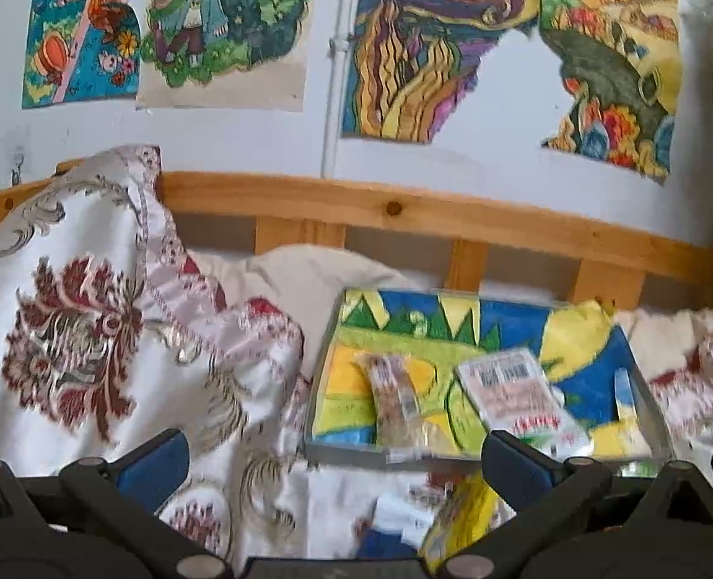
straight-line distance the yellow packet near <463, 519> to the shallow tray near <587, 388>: 10.8 inches
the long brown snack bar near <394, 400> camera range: 15.6 inches
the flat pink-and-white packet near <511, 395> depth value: 18.0 inches
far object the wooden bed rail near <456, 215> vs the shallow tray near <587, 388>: The wooden bed rail
